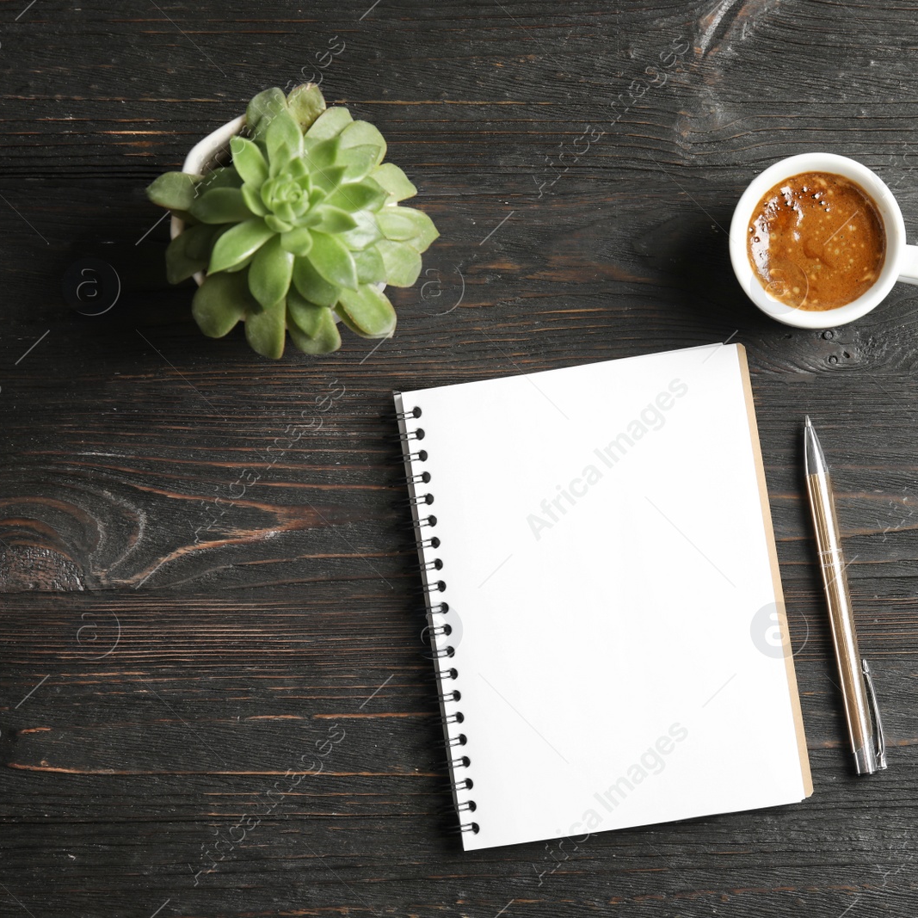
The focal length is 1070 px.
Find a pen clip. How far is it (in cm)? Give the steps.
Position in the image: (873, 715)
Opposite edges: (864, 658), (882, 768)
Apparent size = √((882 − 864)² + (768 − 658)²) = 111 px
Real size ≈ 4.4 cm
Distance from the camera = focal length × real size / apparent size = 1070 × 4.4 / 111 = 42.4 cm
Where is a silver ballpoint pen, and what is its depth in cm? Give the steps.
Position in the image: (841, 613)
Opposite edges: (806, 417), (872, 770)
Apparent size = √((872 − 806)² + (770 − 417)²) = 359 px
Real size ≈ 14.1 cm
Distance from the camera = focal length × real size / apparent size = 1070 × 14.1 / 359 = 42.0 cm
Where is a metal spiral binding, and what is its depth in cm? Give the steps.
Position in the image: (434, 608)
Opposite edges: (405, 410), (467, 832)
Apparent size = √((467 − 405)² + (832 − 410)²) = 427 px
Real size ≈ 16.8 cm
Distance from the camera = focal length × real size / apparent size = 1070 × 16.8 / 427 = 42.1 cm
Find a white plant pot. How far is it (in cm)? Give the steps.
Position in the image: (205, 164)
Opposite edges: (196, 284), (222, 124)
Apparent size = √((222 − 196)² + (284 − 124)²) = 162 px
Real size ≈ 5.7 cm
Distance from the camera = focal length × real size / apparent size = 1070 × 5.7 / 162 = 37.6 cm
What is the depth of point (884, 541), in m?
0.427
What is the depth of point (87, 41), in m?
0.426
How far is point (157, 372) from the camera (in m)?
0.425
